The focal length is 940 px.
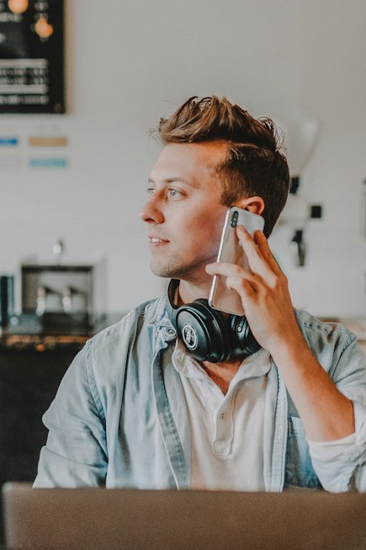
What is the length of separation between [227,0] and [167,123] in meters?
2.71

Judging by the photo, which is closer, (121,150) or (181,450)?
(181,450)

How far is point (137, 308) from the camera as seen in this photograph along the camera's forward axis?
1.74 metres

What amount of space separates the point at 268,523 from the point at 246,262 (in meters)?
0.68

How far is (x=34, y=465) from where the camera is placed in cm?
317

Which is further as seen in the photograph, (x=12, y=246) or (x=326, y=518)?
(x=12, y=246)

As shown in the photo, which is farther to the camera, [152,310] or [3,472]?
[3,472]

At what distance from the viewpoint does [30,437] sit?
3.18 metres

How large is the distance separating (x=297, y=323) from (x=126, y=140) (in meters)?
2.98

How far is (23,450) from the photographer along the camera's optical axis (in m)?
3.19

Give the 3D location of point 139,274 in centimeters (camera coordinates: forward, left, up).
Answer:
(439, 20, 0)

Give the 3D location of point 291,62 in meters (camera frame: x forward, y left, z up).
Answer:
(4.26, -0.49, 0.95)

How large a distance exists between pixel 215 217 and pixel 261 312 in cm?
26

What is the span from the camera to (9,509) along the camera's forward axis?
3.09 ft

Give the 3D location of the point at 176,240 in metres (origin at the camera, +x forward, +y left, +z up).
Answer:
(1.66, 0.01, 0.06)

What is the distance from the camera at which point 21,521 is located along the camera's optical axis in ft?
3.10

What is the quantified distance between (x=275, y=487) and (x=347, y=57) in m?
3.08

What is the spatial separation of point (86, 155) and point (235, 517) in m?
3.59

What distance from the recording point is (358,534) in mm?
926

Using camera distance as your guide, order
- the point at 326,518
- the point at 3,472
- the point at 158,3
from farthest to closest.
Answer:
the point at 158,3 > the point at 3,472 > the point at 326,518

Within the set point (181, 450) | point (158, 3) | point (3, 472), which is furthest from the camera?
point (158, 3)

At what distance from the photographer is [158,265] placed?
1.66m

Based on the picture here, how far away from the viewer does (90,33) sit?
4.33 meters
